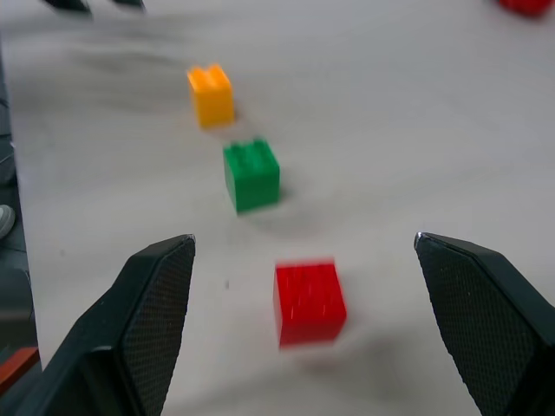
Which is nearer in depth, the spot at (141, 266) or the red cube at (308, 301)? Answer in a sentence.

The spot at (141, 266) is closest.

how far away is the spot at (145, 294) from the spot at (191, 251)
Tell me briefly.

About 1.2 inches.

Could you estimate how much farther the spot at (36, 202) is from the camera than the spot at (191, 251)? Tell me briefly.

5.5 inches more distance.

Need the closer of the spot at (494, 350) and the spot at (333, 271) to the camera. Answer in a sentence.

The spot at (494, 350) is in front.

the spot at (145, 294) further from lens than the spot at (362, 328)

no

